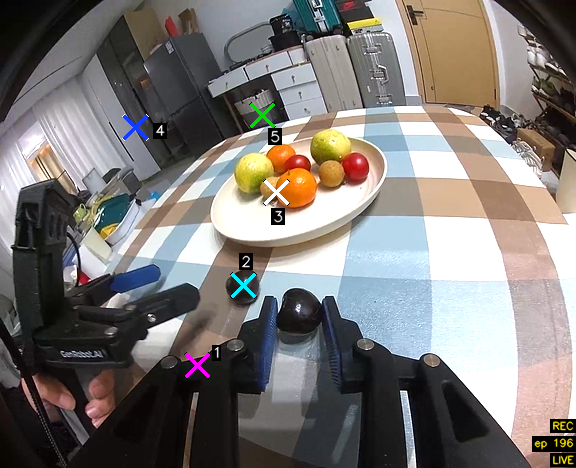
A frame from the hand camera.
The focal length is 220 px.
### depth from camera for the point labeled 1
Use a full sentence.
By my estimate, the point labeled 1 is 6.8 cm from the camera.

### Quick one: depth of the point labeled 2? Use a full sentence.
The picture puts the point labeled 2 at a depth of 15.6 cm.

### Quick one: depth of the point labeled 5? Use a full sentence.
The camera sees the point labeled 5 at a depth of 166.8 cm.

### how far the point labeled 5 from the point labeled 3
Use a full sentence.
The 3D distance between the point labeled 5 and the point labeled 3 comes to 185.2 cm.

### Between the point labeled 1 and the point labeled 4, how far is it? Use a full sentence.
Measured point to point, the point labeled 4 and the point labeled 1 are 333.8 cm apart.

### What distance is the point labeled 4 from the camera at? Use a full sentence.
Relative to the camera, the point labeled 4 sits at a depth of 200.8 cm.

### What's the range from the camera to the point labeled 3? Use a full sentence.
Along the camera's viewing axis, the point labeled 3 is 21.7 cm out.

